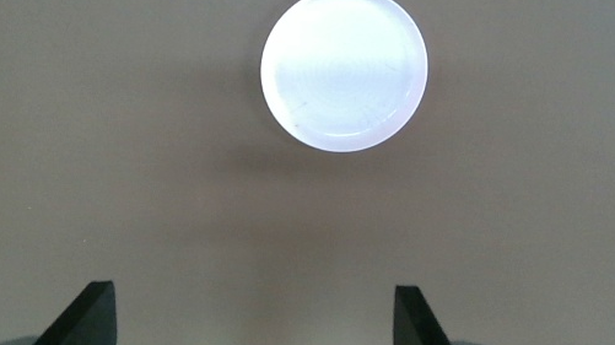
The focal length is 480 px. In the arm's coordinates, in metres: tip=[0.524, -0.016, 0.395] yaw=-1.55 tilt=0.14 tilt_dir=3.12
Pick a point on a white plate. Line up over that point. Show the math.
White plate: at (345, 65)
Where the gripper would land: (278, 90)
Gap right in the image ≈ 0.077 m
Gap up in the image ≈ 0.026 m
Image right, in the arm's axes = (cos(yaw), sin(yaw)) = (cos(-1.55), sin(-1.55)) = (0.021, -1.000)
Image up, in the arm's axes = (-sin(yaw), cos(yaw)) = (1.000, 0.021)
Move = gap right · image right + gap up · image up = 0.077 · (0.021, -1.000) + 0.026 · (1.000, 0.021) = (0.028, -0.076) m
New position = tip + move = (0.524, -0.016) + (0.028, -0.076) = (0.552, -0.092) m
Length of the move = √(0.028² + (-0.076)²) = 0.081 m
Lined up already (within 0.02 m)? 0.081 ≥ 0.02, so no
